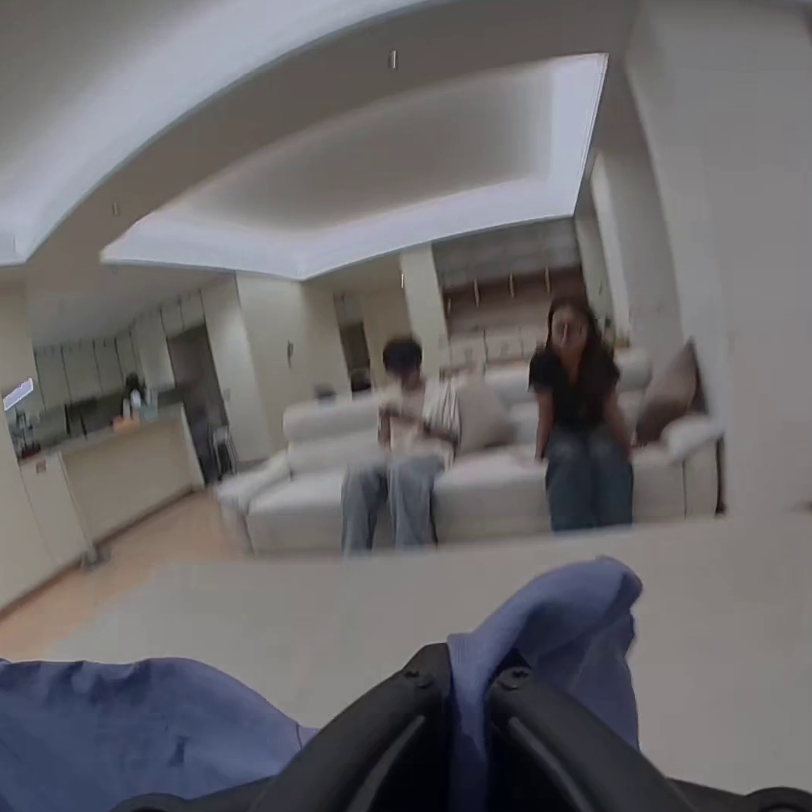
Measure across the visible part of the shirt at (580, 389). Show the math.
Real span ~ 34.9 cm
Edge pixels: (530, 388), (610, 391)
Span in the image = sqrt((610 - 530)**2 + (391 - 388)**2) = 80 px
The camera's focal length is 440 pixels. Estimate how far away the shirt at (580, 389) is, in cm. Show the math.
Distance from the camera = focal length * real span / span in the image = 440 * 34.9 / 80 = 191.9 cm
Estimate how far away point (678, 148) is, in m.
1.355
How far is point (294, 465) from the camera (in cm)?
276.2
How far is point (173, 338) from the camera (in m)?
4.956
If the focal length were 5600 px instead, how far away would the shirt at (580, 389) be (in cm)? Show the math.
Distance from the camera = focal length * real span / span in the image = 5600 * 34.9 / 80 = 2443.0 cm
